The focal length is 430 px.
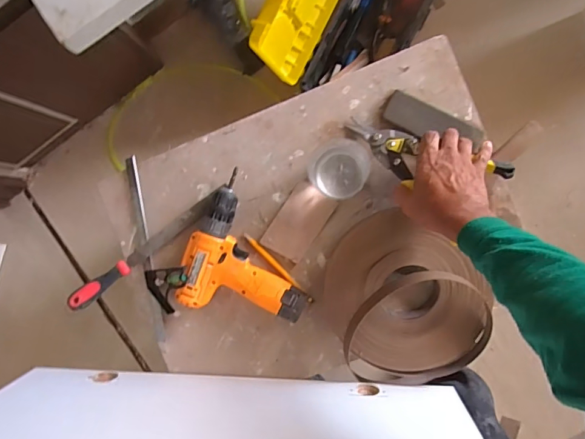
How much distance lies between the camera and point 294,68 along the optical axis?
104.2cm

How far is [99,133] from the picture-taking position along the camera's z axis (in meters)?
1.229

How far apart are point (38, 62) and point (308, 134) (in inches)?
25.73

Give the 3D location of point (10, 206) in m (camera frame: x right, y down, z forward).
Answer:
(-0.815, -0.038, 1.268)

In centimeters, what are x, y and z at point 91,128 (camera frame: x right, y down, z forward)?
(-56.4, -25.4, 122.6)

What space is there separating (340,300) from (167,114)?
2.659 ft

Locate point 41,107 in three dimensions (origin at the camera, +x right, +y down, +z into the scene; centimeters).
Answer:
(-59.1, -26.5, 103.2)

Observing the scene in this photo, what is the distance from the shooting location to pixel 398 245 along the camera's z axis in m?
0.613

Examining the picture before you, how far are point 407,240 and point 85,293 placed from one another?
0.495m

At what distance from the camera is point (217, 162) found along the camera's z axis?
695 millimetres

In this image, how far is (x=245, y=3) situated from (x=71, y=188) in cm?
71.0

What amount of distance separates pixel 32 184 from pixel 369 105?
3.392ft

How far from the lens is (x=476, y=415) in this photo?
611mm

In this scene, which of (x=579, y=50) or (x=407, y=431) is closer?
(x=407, y=431)

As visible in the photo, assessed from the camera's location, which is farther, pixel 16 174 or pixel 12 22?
pixel 16 174

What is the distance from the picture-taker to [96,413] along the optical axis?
1.967ft

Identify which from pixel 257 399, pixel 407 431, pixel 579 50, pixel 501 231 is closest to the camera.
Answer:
pixel 501 231

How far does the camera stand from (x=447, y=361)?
0.650 m

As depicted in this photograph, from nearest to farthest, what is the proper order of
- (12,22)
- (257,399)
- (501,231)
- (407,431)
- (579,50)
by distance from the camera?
(501,231)
(407,431)
(257,399)
(12,22)
(579,50)

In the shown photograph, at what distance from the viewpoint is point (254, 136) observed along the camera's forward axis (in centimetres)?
68.4

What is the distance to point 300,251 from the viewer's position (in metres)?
0.683

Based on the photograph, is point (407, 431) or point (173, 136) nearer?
point (407, 431)

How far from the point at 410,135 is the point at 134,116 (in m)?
0.856
